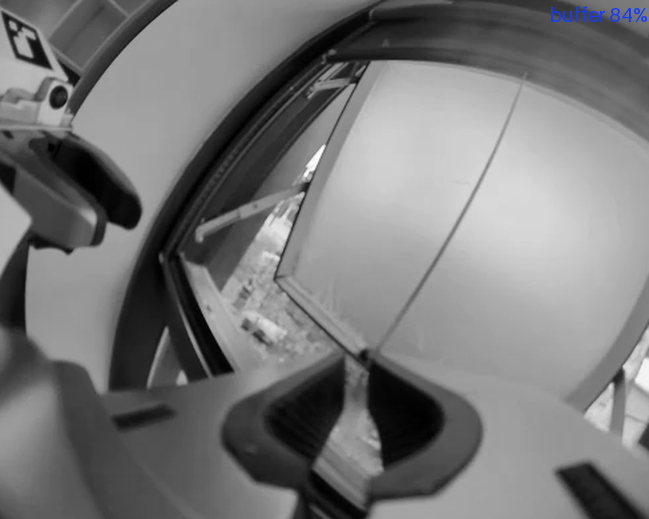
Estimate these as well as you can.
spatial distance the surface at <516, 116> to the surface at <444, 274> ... 37.2 cm
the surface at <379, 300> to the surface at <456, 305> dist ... 17.0 cm
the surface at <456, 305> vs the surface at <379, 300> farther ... The surface at <379, 300>
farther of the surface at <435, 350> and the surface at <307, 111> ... The surface at <307, 111>
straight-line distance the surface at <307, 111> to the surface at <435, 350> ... 62.6 cm
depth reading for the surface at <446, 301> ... 35.1 cm
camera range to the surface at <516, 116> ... 23.7 cm
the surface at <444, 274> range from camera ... 35.3 cm
